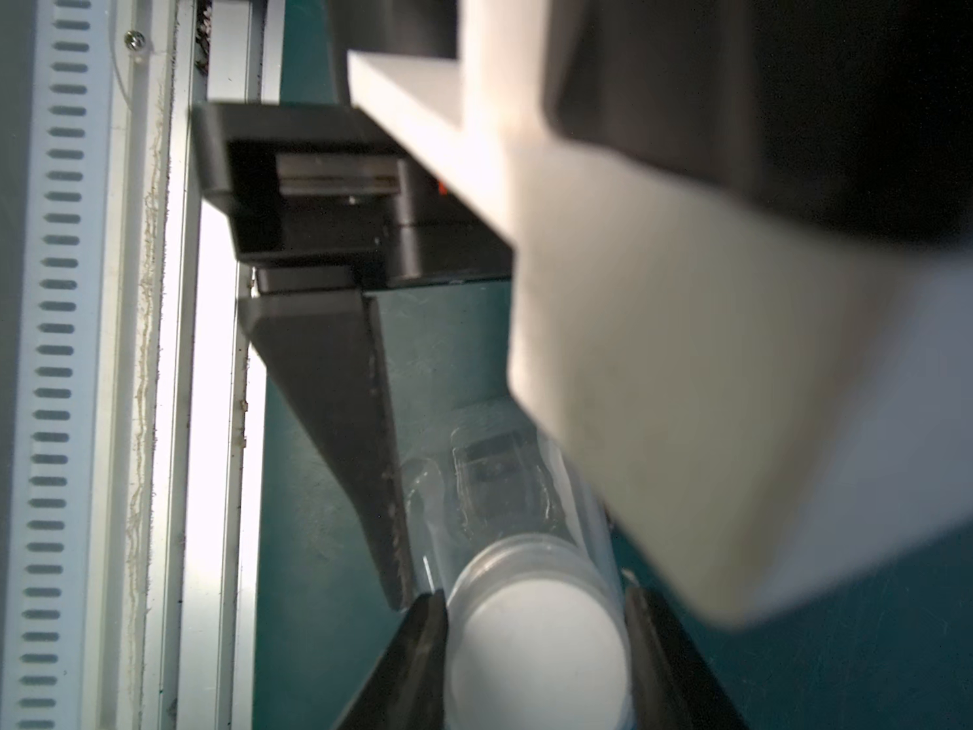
Q: What is the depth of the cap near <539, 680> relative to the metal rail near <212, 408>, as seen from the camera: closer or farther?
A: closer
Q: Would a person carrying the metal rail near <212, 408> over to the cap near <539, 680> have to move it toward the right or the left side of the photo?
A: right
Q: Answer down or up: on screen, which way is the metal rail near <212, 408> from the cap near <539, 680>?
A: up
